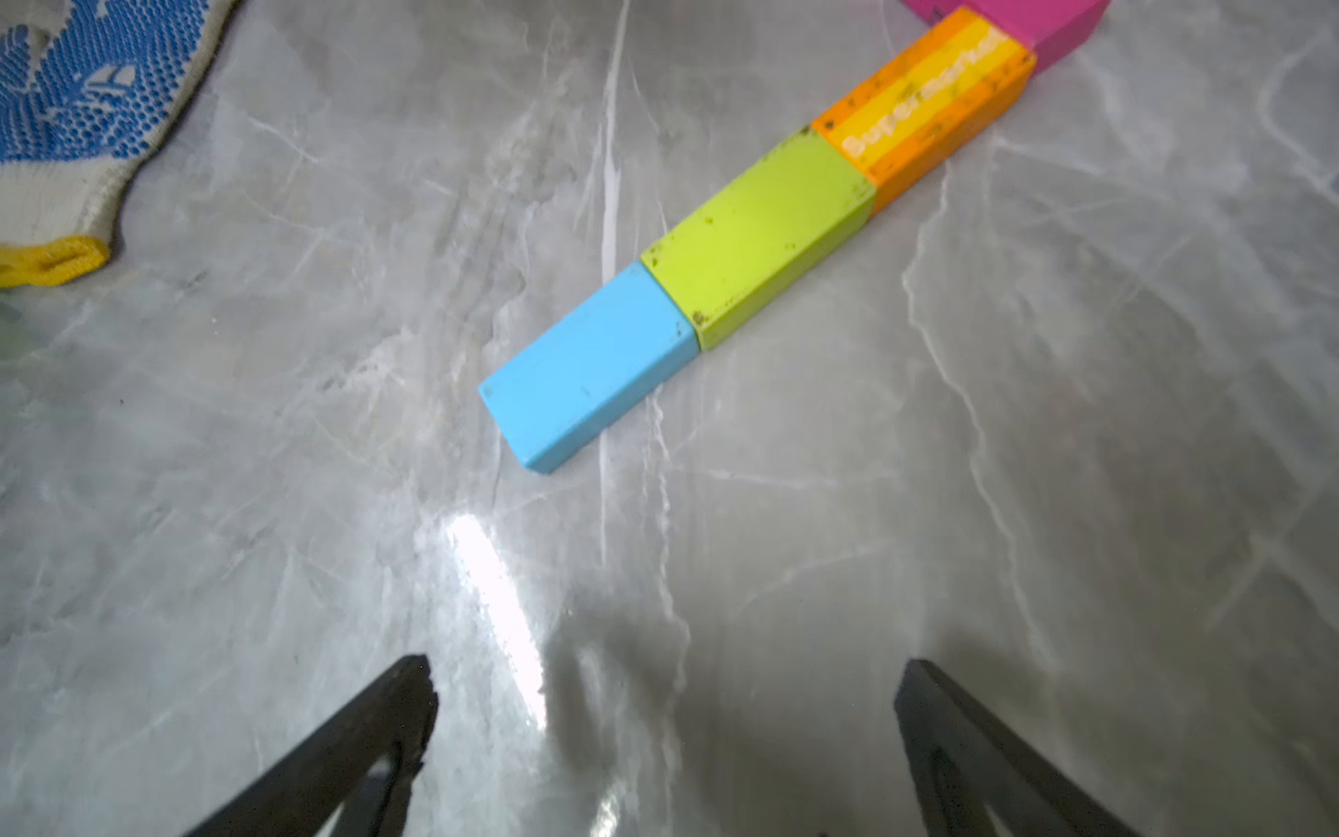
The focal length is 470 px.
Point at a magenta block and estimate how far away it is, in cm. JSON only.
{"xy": [1039, 27], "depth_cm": 13.1}
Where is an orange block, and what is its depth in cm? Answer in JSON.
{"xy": [927, 102], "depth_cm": 13.1}
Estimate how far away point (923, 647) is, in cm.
11.1
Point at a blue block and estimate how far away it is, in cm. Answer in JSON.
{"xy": [625, 341], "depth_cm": 12.9}
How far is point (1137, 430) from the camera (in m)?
0.115
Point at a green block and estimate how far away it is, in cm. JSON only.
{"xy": [797, 204], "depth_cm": 13.0}
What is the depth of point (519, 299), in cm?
15.5
